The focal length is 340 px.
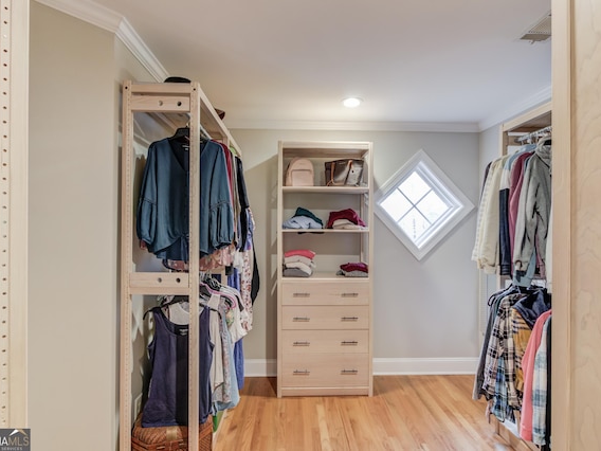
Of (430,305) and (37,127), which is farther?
(430,305)

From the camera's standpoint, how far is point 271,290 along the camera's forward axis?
334cm

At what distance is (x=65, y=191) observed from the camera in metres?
1.57

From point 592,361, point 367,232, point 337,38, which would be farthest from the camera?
point 367,232

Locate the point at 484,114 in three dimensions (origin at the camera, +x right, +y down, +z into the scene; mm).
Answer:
(1666, -1003, 3096)

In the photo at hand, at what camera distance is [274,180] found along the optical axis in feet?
11.0

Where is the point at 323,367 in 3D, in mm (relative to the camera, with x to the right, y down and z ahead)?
(191, 1191, 2861)

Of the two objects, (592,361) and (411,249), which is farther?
(411,249)

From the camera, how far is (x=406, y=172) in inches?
134

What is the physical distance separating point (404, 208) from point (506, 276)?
4.76 feet

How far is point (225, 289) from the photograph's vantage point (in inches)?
92.3

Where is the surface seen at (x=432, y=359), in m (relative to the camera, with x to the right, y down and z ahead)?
(1.31, 1.33, 3.39)

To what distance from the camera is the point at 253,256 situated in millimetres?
3089

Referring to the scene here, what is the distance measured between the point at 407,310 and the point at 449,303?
0.42m

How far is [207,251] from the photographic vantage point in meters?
1.80

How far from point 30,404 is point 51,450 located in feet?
0.79

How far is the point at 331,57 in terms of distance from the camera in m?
2.03

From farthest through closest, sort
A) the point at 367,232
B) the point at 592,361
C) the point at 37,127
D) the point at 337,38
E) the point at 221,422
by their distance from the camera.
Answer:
the point at 367,232, the point at 221,422, the point at 337,38, the point at 37,127, the point at 592,361

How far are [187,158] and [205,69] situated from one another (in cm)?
70

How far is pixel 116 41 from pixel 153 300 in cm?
148

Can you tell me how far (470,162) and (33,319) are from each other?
3.61 m

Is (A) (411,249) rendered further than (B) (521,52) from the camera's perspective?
Yes

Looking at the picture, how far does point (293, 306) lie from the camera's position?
113 inches
